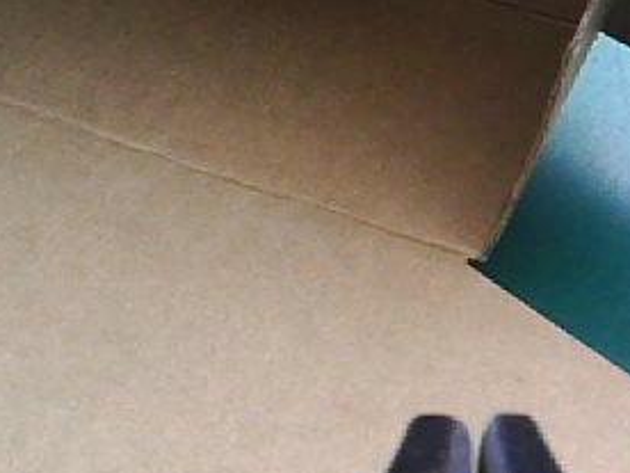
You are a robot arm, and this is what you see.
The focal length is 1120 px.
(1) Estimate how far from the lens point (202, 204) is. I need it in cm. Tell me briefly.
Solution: The distance between the lens and point (202, 204) is 34.3 centimeters.
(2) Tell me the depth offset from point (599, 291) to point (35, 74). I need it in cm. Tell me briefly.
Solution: The difference in camera distance, point (35, 74) minus point (599, 291), is 5.0 centimeters.
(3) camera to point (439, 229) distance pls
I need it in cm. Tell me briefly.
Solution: From where the picture was taken, point (439, 229) is about 32.7 centimeters away.
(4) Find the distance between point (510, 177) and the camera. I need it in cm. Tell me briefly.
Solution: Measured from the camera, point (510, 177) is 32.9 centimeters away.
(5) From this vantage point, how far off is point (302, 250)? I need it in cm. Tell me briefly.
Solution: Point (302, 250) appears at a camera distance of 33.1 centimeters.
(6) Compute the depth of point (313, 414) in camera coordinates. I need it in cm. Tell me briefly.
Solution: Point (313, 414) lies at roughly 30.4 centimeters from the camera.
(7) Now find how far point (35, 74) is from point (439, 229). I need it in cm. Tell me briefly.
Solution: Straight-line distance, point (439, 229) to point (35, 74): 14.2 centimeters.
